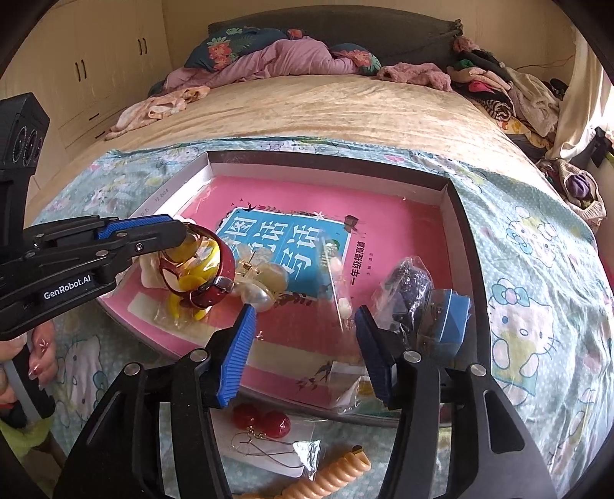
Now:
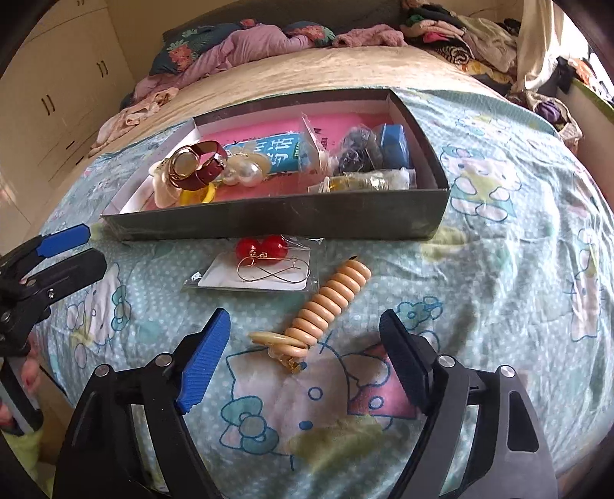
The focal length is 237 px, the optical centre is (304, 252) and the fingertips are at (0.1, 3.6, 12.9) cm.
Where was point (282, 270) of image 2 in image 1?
[279, 452]
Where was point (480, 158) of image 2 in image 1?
[525, 304]
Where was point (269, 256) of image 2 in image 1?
[267, 437]
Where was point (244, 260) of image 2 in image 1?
[239, 434]
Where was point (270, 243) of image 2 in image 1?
[271, 422]
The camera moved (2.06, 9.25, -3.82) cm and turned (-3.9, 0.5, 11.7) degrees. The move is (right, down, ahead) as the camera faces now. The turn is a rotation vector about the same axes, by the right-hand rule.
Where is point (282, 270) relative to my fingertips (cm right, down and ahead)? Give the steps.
In image 1: (279, 452)
Lens distortion: too large to triangulate
Depth: about 14.4 cm
Right of the camera = (x - centre x) * depth / focal length = (282 - 304) * 14.4 / 237 = -1.3 cm
Down from the camera = (y - centre y) * depth / focal length = (270 - 252) * 14.4 / 237 = 1.1 cm
Offset = (right, down, depth) - fingertips = (-1.3, 1.1, 14.4) - (0.1, 3.6, 12.9) = (-1.4, -2.5, 1.5) cm
Between the fingers? no
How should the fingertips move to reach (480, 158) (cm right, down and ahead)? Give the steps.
In image 1: (525, 304)
Lens distortion: too large to triangulate
Depth: about 17.8 cm
Right of the camera: about 18.0 cm
Down from the camera: about -9.6 cm
Offset = (right, down, depth) - fingertips = (18.0, -9.6, 17.8) - (0.1, 3.6, 12.9) = (17.9, -13.2, 4.9) cm
Between the fingers? no
